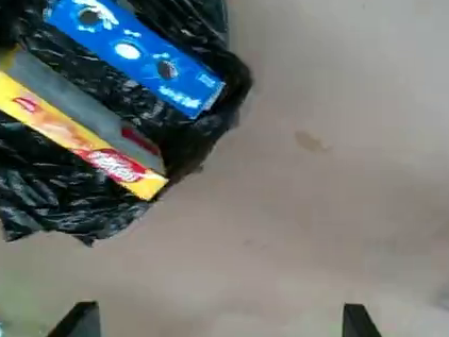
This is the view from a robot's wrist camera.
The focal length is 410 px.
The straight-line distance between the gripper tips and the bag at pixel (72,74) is 15.5 in.
